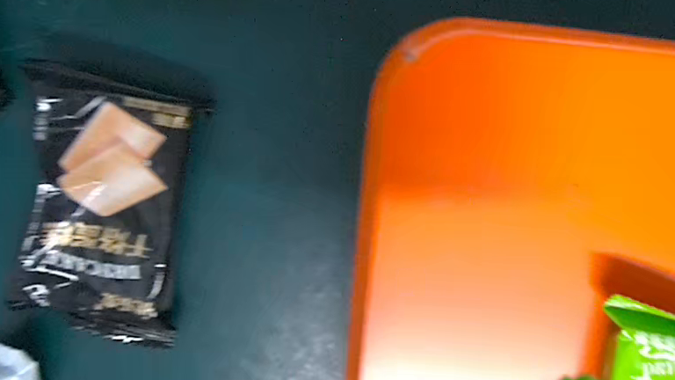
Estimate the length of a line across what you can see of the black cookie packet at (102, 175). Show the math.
Real size ≈ 7.4 cm
Edges: (80, 328), (116, 81)
Apparent size = √((116 − 80)² + (328 − 81)²) = 250 px
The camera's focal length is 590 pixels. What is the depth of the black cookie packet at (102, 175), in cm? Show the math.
Depth = focal length × real size ÷ apparent size = 590 × 7.4 ÷ 250 = 17.5 cm
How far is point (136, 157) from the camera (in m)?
0.175
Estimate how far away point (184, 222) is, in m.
0.195
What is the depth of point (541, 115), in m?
0.192
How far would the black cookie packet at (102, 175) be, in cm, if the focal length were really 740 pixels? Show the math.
Depth = focal length × real size ÷ apparent size = 740 × 7.4 ÷ 250 = 21.9 cm
